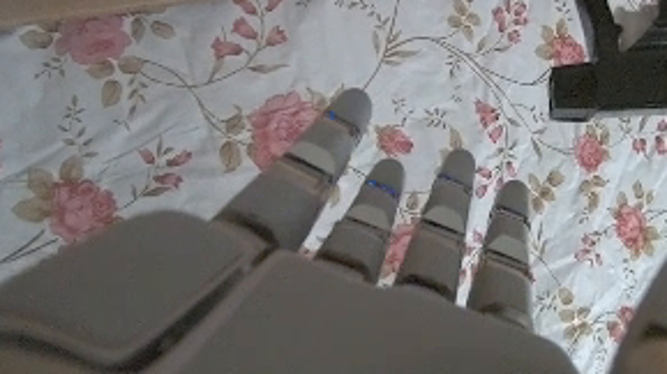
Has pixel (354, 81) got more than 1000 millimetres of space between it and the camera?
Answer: no
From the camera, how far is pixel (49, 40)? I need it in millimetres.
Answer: 566
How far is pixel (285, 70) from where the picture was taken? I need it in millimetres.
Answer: 586
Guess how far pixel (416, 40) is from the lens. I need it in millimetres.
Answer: 612
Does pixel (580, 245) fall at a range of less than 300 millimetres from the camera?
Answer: no
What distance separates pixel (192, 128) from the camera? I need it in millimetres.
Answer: 572
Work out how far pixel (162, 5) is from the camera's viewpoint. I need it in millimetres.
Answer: 562
